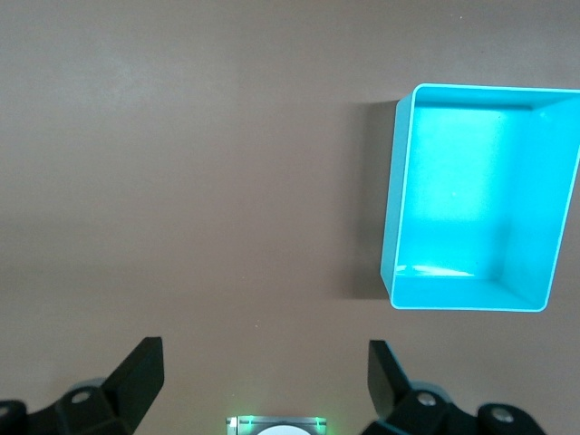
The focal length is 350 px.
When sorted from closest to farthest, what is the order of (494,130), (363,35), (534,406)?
1. (363,35)
2. (494,130)
3. (534,406)

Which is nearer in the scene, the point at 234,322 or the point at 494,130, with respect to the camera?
the point at 494,130

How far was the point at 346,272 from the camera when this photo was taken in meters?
0.625

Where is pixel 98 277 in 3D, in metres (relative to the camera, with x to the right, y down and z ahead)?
(-0.345, 0.105, 0.620)

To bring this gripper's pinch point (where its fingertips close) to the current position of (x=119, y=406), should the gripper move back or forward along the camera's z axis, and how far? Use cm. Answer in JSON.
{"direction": "back", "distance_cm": 5.1}

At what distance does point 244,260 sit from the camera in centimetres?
61.7

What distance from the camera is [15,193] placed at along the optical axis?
1.908 ft

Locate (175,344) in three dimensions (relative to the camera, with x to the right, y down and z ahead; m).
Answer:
(-0.219, 0.236, 0.655)

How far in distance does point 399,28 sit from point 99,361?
78.4 cm

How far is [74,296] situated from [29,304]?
8.6 centimetres

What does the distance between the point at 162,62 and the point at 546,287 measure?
0.687 metres

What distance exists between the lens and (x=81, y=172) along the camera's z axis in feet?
1.888

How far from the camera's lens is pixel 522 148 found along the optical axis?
1.895 ft

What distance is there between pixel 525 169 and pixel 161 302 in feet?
2.200

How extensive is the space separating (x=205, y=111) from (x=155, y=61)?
0.104 metres

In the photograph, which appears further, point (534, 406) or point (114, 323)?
point (534, 406)

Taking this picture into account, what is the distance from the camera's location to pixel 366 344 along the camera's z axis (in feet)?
2.171

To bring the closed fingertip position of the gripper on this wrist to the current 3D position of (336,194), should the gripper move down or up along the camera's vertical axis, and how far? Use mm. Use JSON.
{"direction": "up", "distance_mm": 101}

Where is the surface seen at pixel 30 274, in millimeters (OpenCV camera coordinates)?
(-465, 98, 617)

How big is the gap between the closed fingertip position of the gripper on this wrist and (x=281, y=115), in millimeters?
455

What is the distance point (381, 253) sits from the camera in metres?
0.618

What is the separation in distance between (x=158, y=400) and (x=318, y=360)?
0.326 m

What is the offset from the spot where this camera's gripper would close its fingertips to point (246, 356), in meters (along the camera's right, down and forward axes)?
(-0.075, 0.202, 0.500)

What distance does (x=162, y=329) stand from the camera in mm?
647

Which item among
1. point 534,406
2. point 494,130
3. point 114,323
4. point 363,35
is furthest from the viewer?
point 534,406

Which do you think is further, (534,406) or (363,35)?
(534,406)

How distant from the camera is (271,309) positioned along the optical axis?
641 millimetres
